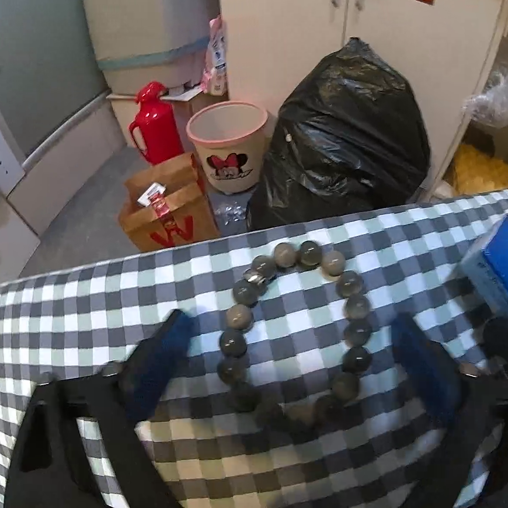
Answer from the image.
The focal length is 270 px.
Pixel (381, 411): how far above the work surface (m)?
0.000 meters
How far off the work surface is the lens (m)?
0.114 meters
